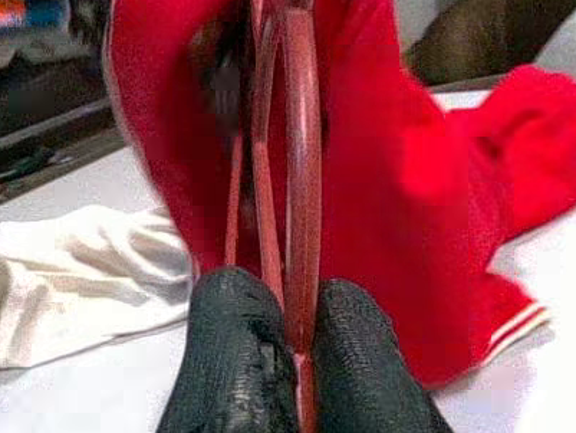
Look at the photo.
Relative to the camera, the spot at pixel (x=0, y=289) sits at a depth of 0.393 meters.
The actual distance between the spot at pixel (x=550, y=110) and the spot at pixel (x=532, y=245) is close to 0.135 meters.
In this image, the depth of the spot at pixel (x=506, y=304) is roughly 0.306 meters.
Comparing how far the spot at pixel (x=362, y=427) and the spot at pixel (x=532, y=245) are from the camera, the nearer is the spot at pixel (x=362, y=427).
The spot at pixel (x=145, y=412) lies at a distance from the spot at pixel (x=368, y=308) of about 0.246 meters.
